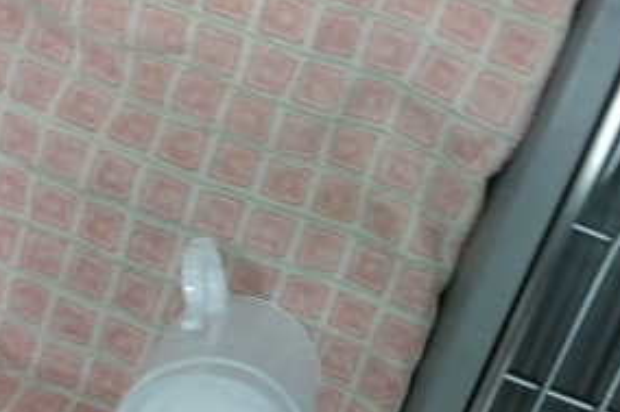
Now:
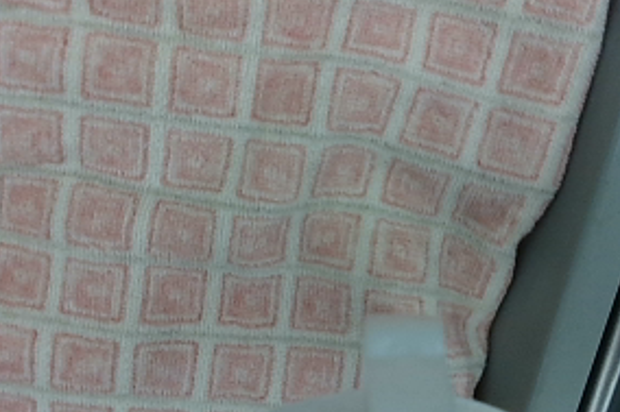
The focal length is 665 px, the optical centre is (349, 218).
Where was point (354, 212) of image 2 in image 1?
[373, 133]
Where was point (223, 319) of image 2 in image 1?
[265, 191]
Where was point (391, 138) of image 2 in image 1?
[406, 79]
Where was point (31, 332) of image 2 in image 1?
[134, 165]
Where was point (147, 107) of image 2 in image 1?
[244, 25]
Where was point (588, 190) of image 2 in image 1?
[536, 138]
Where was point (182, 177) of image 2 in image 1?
[257, 81]
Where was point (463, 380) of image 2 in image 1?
[430, 276]
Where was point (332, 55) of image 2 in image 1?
[375, 13]
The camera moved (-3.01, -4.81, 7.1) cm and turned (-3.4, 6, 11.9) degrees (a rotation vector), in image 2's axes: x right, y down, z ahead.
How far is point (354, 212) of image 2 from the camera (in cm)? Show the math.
In image 1: (373, 133)
Lens distortion: small
Without the rotation = (373, 133) rotated by (3.4, -6, -11.9) degrees = (281, 97)
Parallax in y = 97 − 212 = -115 px
Pixels from centre = 97 − 218 = -121 px
Depth = (focal length × move down − pixels from centre × move ahead) / parallax = (665 × (-4.81) − (-121) × 7.1) / (-115) = (-3198.65 − (-859.1)) / (-115) = -2339.55 / (-115) = 20.3 cm
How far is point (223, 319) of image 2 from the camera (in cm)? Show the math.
In image 1: (265, 191)
Lens distortion: small
Without the rotation = (265, 191) rotated by (3.4, -6, -11.9) degrees = (185, 176)
Parallax in y = 176 − 319 = -143 px
Pixels from centre = 176 − 218 = -42 px
Depth = (focal length × move down − pixels from centre × move ahead) / parallax = (665 × (-4.81) − (-42) × 7.1) / (-143) = (-3198.65 − (-298.2)) / (-143) = -2900.45 / (-143) = 20.3 cm
